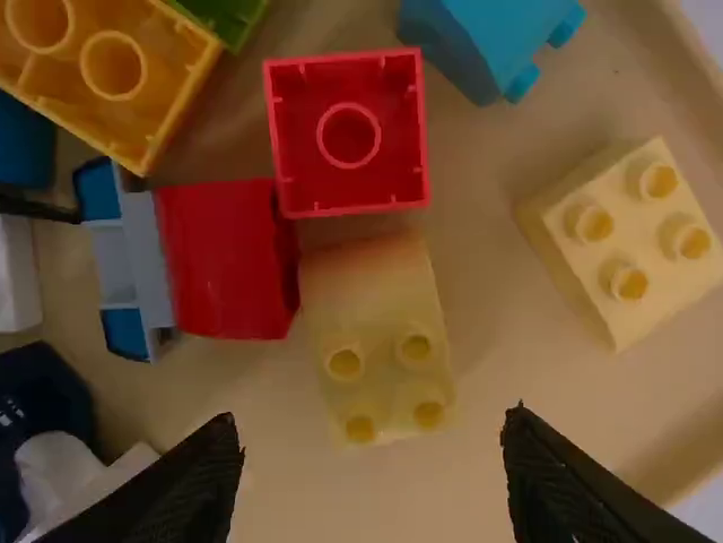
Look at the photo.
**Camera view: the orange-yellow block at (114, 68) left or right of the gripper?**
left

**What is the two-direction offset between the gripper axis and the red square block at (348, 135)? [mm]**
left: 5 mm / up: 58 mm

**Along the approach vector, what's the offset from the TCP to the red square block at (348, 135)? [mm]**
about 30 mm

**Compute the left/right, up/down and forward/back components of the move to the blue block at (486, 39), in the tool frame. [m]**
right: 0.022 m / up: 0.077 m / forward: 0.029 m

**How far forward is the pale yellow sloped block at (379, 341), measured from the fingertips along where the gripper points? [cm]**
about 1.4 cm

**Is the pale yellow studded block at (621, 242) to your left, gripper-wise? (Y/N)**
N

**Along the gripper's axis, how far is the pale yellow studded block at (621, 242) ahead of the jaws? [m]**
about 0.025 m

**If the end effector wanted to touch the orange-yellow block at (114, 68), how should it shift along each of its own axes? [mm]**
left: 55 mm / up: 71 mm / forward: 32 mm

